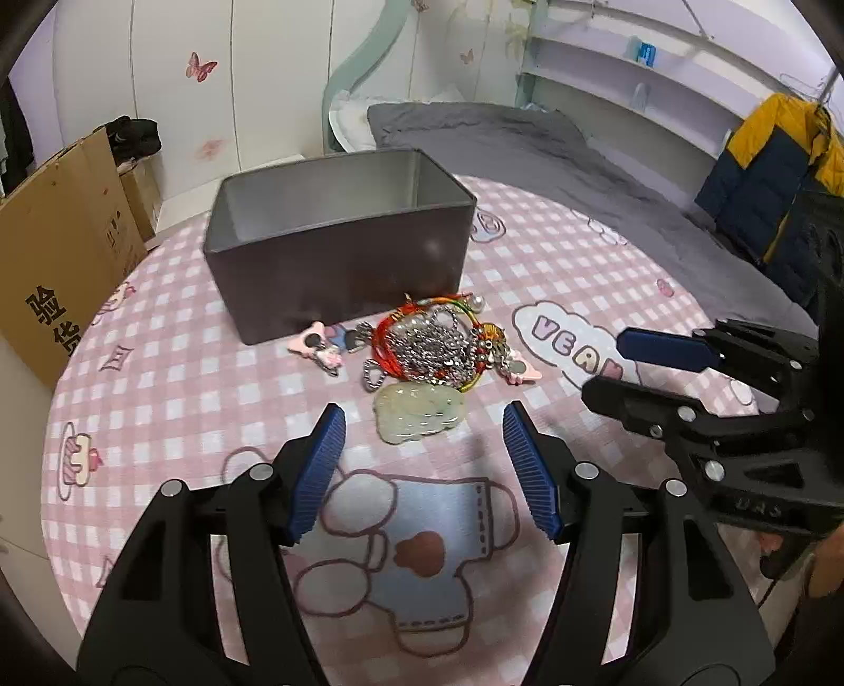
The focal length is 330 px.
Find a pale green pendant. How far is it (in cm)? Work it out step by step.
Pixel: (420, 412)
Edge pixels: (375, 419), (464, 398)
Apparent size = √((464 - 375)² + (419 - 398)²) = 91 px
Real size ≈ 4.4 cm
Distance = focal length · real size / apparent size = 330 · 4.4 / 91 = 16.0 cm
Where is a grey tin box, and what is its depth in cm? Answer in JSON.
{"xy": [338, 264], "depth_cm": 15.7}
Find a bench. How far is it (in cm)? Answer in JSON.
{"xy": [185, 422], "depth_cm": 13.1}
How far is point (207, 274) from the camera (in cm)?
20.4
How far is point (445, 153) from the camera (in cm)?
91.7
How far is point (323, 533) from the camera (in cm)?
11.1
